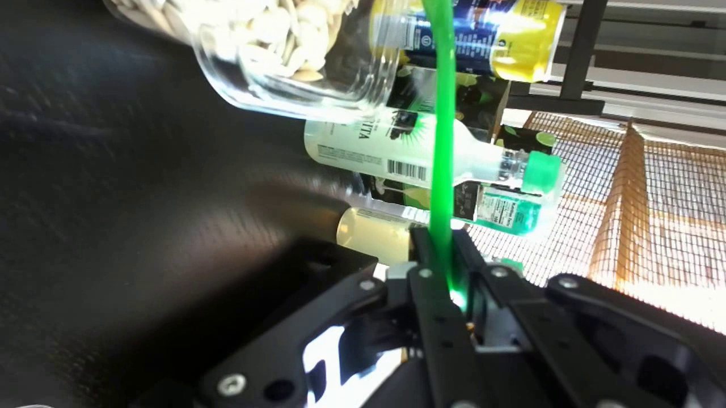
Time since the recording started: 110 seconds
What distance is there between the green utensil near (444,141) and the spot at pixel (203,241) in centimetres?

13.8

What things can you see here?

I can see a black gripper, a long green object, a few bottles, a blue and yellow can, a clear container of pale pieces, a dark surface and a mesh screen.

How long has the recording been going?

The recording has been going for 110 seconds.

Tell me the distance from the viewpoint to the spot at pixel (236,30). [centimetres]

14.5

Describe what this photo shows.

A dark gripper reaches in from the bottom with a long bright green object at its jaws, over a dark surface. Beyond it are bottles, a blue and yellow can, and a clear container of pale seed-like pieces. A sunlit woven or mesh screen is in the background on the right.

Find the distance between the spot at pixel (203,241) and the camera. [centimetres]

21.9

